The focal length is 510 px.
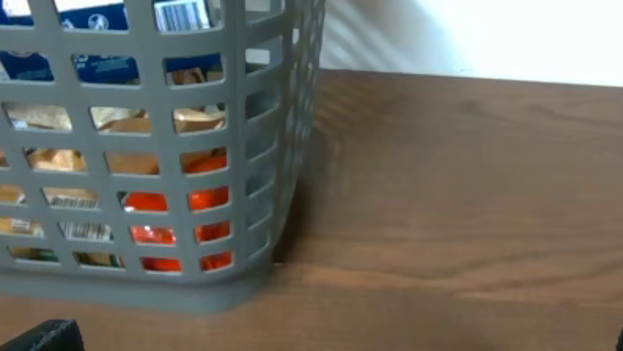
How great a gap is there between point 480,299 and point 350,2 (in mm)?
381

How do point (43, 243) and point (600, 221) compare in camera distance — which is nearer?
point (43, 243)

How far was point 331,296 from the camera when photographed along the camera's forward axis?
1.048 feet

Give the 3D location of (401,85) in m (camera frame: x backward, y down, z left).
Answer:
(-0.579, -0.103, -0.104)

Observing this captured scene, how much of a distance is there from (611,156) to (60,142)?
0.447m

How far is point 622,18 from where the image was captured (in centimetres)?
53.8

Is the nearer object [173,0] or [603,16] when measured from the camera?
[173,0]

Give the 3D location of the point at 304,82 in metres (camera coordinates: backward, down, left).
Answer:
(-0.309, -0.056, 0.004)

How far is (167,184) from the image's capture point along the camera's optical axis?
236 mm

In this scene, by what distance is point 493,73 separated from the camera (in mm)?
594

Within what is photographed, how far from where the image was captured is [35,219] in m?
0.266

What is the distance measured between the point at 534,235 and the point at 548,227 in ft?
0.054

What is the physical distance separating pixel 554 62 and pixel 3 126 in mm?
555

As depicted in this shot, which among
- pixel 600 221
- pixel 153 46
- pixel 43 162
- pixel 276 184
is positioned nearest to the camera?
pixel 153 46

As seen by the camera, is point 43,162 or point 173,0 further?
point 43,162

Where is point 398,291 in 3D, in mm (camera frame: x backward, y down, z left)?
(-322, 74, -56)

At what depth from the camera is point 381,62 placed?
607 millimetres

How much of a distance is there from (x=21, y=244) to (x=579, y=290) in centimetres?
33.4

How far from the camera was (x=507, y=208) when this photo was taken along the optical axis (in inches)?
15.44

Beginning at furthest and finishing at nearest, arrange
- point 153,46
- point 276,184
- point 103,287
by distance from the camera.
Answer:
point 103,287 > point 276,184 > point 153,46

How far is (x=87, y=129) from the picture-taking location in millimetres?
219

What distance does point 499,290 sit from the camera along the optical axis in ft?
1.056

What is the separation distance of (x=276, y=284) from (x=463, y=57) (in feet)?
1.279
